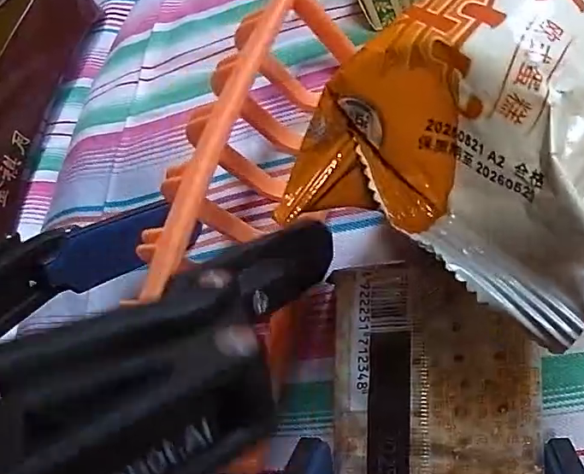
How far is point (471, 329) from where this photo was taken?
0.112m

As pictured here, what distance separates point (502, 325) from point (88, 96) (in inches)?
9.79

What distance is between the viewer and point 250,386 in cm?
8.9

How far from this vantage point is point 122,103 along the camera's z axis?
0.804 feet

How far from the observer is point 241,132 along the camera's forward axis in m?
0.201

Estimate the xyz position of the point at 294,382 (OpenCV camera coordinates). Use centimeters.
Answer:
(0.0, 4.2, 14.9)

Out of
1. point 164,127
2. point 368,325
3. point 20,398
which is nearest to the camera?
point 20,398

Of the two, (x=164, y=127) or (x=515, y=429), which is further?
(x=164, y=127)

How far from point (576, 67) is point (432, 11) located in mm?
33

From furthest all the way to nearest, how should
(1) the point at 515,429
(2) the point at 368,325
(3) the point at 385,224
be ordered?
(3) the point at 385,224 > (2) the point at 368,325 > (1) the point at 515,429

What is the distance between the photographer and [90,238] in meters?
0.156

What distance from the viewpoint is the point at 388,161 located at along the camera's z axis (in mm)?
113

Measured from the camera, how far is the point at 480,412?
4.03 inches

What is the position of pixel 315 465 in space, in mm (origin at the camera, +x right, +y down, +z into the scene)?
(3, 46, 100)

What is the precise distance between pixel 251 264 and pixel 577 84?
0.080m

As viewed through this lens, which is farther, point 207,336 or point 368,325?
point 368,325

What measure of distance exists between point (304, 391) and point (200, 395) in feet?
0.220

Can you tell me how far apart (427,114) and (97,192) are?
16.5cm

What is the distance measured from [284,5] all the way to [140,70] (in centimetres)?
13.4

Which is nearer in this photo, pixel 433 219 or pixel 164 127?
pixel 433 219

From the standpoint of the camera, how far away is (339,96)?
0.379 ft

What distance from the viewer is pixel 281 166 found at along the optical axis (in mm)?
184

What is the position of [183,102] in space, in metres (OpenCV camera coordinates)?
(-0.050, -0.059, 0.225)
